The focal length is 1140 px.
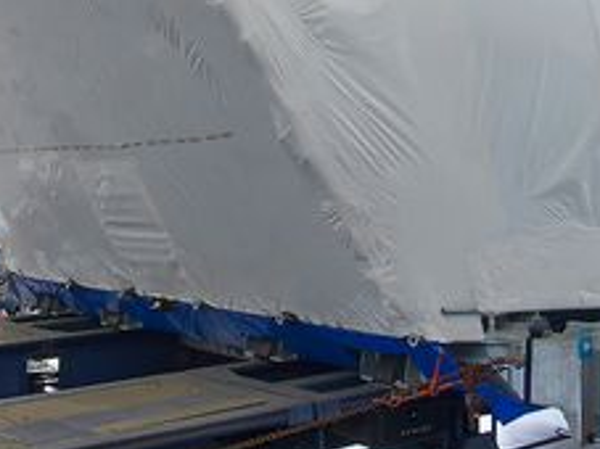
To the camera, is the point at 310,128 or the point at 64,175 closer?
the point at 310,128

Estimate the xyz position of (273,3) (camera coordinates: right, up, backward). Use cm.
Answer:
(-10, 87, -441)

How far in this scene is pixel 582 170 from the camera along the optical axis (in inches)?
206

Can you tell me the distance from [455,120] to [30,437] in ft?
6.96

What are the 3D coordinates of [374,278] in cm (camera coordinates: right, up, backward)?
(30, -21, -457)

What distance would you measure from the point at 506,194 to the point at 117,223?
199 centimetres

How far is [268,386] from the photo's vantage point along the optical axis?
199 inches

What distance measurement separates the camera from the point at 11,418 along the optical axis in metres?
4.58

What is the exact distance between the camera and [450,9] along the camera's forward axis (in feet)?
15.9

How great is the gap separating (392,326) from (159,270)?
59.5 inches

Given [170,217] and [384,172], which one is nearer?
[384,172]

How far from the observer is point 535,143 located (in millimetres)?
5103

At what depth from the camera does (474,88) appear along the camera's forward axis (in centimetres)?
490

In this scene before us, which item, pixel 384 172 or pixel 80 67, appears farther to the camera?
pixel 80 67

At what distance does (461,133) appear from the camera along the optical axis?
15.9 ft

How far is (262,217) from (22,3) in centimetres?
170

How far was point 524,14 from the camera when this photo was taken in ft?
16.7

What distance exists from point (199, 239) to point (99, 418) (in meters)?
1.10

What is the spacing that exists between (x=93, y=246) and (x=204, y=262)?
3.21 ft

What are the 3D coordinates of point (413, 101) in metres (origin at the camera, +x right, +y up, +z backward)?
(0.47, 0.51, -4.67)

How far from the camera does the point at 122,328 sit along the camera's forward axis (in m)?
6.35
